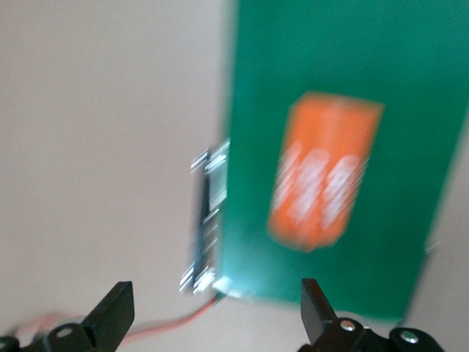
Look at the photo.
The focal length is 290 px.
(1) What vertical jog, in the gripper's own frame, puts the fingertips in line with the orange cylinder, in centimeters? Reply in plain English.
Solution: Estimate: 6.4 cm up.
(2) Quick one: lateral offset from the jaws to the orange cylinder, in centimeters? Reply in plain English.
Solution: Roughly 6.7 cm right.
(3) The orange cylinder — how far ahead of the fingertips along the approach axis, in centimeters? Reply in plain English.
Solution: Around 3.2 cm forward.
